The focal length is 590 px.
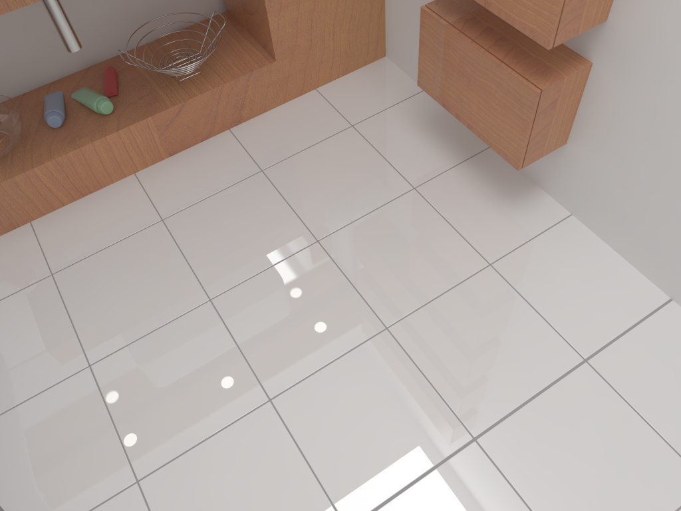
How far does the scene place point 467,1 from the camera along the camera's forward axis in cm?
149

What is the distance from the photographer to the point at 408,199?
5.60ft

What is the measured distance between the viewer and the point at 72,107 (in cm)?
179

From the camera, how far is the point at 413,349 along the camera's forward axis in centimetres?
143

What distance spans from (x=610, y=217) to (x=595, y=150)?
0.61 feet

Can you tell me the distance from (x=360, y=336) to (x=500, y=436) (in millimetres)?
396

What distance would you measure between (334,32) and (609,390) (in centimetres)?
133

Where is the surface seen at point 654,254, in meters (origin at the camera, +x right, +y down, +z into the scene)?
(0.77, 0.00, 1.44)

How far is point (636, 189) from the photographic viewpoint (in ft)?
4.55

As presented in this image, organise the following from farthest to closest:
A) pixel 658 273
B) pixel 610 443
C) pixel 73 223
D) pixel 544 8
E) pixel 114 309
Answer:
pixel 73 223 → pixel 114 309 → pixel 658 273 → pixel 610 443 → pixel 544 8

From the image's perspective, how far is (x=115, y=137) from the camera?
1.72 m

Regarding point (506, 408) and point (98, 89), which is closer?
point (506, 408)

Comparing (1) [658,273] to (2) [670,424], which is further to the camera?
(1) [658,273]

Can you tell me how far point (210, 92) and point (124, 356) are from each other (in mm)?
829

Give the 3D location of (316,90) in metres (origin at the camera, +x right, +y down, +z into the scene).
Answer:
(-0.08, -0.57, 2.02)

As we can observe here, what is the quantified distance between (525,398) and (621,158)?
60 centimetres

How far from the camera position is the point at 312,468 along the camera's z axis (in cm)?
128

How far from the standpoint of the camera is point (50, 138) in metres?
1.71

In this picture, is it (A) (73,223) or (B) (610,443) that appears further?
(A) (73,223)

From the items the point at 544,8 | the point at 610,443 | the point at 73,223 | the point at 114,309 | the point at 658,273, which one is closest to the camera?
the point at 544,8

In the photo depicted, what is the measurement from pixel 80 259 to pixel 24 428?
0.48m

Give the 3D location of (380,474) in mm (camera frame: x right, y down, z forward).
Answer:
(86, 469, 1266)

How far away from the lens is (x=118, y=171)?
181 centimetres
